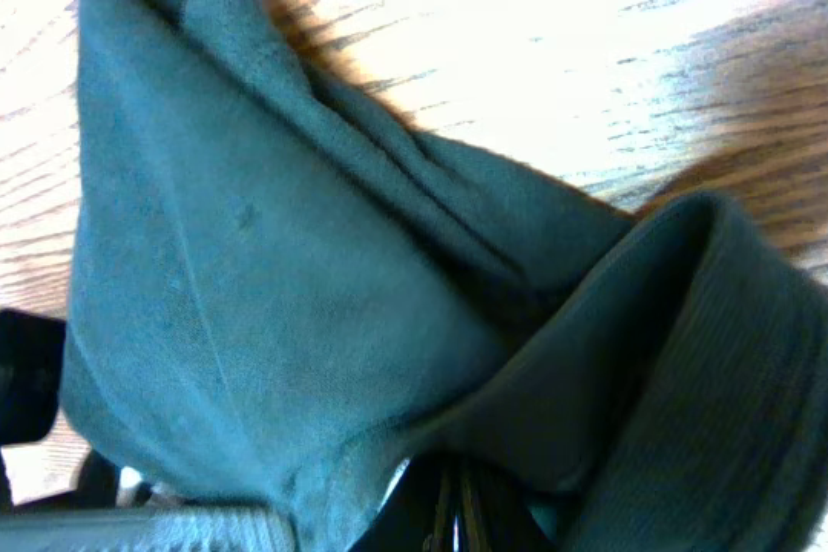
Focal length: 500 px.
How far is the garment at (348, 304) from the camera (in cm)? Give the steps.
Physical span ~ 19.2 cm
Opposite edges: (83, 195), (826, 501)
Span in pixels = sqrt((826 - 83)**2 + (501 - 195)**2) = 804 px
Depth = focal length * physical span / span in pixels = 500 * 19.2 / 804 = 11.9 cm
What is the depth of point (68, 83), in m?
0.14
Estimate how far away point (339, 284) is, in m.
0.11
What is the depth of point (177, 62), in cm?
11.3
